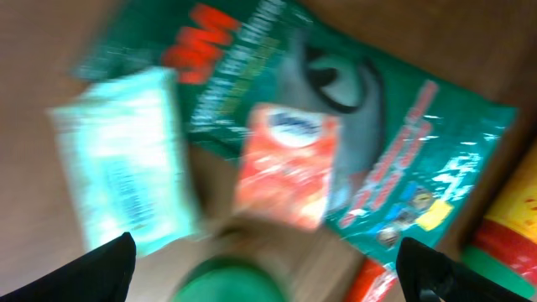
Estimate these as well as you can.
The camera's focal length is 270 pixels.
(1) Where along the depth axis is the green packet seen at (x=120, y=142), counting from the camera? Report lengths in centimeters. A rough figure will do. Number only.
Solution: 18
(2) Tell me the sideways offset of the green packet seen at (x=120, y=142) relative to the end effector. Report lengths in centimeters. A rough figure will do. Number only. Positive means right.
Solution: -10
